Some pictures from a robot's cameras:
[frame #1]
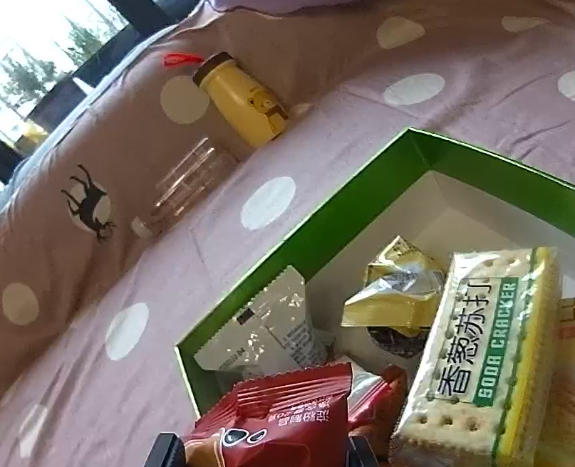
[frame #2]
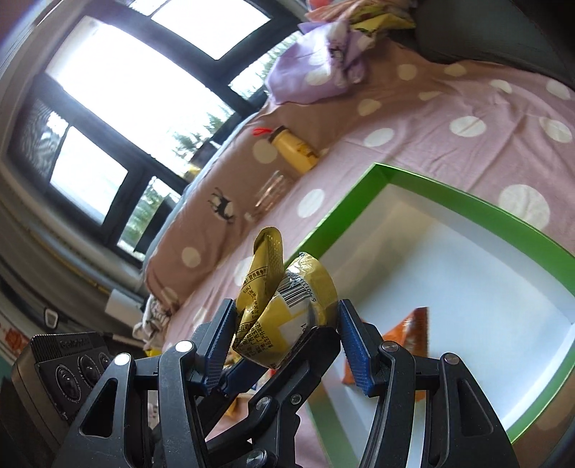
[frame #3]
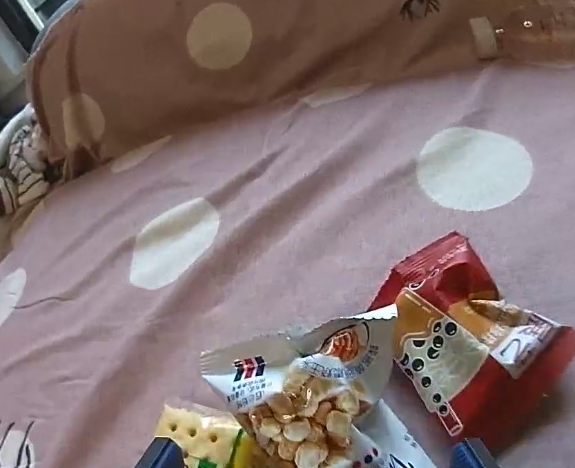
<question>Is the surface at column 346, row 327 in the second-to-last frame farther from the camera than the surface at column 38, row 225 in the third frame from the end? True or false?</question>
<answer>false</answer>
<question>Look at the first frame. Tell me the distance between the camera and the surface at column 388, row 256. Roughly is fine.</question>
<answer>9 in</answer>
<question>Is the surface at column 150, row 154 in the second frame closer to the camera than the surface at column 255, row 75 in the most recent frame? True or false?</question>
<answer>false</answer>
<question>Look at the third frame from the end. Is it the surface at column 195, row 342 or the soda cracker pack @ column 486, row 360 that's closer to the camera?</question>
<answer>the soda cracker pack @ column 486, row 360</answer>
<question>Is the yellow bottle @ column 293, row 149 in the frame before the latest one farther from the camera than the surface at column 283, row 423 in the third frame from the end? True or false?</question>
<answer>true</answer>
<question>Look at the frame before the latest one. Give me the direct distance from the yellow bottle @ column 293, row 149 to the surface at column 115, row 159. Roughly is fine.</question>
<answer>44 in</answer>
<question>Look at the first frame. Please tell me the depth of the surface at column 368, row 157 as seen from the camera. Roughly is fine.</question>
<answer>16 in</answer>
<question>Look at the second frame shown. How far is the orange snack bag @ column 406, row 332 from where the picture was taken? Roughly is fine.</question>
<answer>5 in</answer>
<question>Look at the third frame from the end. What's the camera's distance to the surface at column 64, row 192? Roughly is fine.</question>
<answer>23 in</answer>
